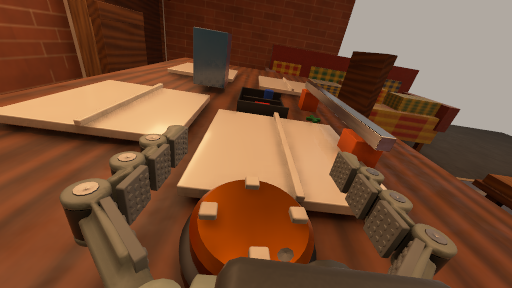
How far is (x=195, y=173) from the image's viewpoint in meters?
0.22

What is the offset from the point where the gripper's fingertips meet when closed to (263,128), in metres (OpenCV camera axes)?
(0.009, -0.036, 0.215)

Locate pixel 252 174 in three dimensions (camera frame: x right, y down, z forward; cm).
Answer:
(-0.4, 3.7, 23.2)

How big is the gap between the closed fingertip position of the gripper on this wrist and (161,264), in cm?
12.1

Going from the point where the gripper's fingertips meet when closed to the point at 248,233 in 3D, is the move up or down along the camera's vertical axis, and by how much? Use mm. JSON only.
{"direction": "down", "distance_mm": 62}

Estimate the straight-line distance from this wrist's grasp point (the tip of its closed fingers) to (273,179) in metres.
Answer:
0.09

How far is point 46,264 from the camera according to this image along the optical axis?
0.457 ft

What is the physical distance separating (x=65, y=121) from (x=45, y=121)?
0.078ft

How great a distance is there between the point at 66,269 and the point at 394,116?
8.827 feet

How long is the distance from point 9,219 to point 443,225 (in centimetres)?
46.2

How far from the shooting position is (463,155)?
2.69 m

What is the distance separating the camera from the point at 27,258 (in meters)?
0.14

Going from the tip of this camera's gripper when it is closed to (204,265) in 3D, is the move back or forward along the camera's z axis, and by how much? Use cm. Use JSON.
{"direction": "back", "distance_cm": 2.6}

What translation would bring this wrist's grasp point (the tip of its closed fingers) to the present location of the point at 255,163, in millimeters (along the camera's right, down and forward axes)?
(-6, 20, 105)

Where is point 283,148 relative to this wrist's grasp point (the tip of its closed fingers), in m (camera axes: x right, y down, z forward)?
(0.037, 0.001, 0.138)

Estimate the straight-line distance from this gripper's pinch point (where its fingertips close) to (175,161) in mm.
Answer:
64

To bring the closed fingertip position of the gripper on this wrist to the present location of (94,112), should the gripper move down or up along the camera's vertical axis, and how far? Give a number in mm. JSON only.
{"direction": "up", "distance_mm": 54}

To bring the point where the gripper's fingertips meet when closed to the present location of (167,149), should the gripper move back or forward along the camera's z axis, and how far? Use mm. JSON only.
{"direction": "back", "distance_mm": 38}

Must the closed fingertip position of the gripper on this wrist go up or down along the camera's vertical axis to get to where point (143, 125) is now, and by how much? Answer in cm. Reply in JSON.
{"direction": "up", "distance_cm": 3.5}

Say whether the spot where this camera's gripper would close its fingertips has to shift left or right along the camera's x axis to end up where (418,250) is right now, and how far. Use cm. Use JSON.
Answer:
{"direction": "right", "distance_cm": 5.8}
